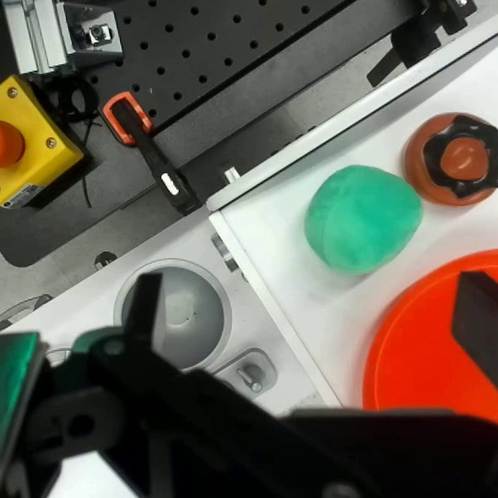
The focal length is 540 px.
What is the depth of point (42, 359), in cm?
10.9
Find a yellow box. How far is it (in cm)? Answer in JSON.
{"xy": [12, 184], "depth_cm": 41.4}
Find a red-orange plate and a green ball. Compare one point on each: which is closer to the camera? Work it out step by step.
Red-orange plate: at (422, 372), depth ≈ 35.5 cm
Green ball: at (366, 211), depth ≈ 29.8 cm
Depths: 29.8 < 35.5
Closer: green ball
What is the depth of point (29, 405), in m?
0.097
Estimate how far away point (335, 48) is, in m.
0.457
